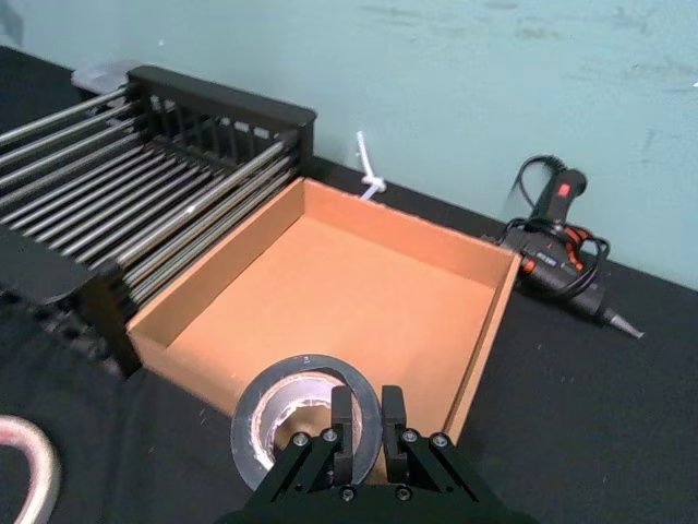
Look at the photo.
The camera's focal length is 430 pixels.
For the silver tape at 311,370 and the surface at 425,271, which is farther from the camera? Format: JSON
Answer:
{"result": "surface at 425,271"}
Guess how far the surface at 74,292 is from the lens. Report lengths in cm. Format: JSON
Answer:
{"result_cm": 21.4}
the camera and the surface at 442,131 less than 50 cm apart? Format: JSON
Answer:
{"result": true}
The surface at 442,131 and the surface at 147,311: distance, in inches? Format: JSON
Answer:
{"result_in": 12.0}
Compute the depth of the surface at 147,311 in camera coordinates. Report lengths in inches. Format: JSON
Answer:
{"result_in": 10.4}
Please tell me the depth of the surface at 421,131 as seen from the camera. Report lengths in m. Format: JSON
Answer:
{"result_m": 0.423}
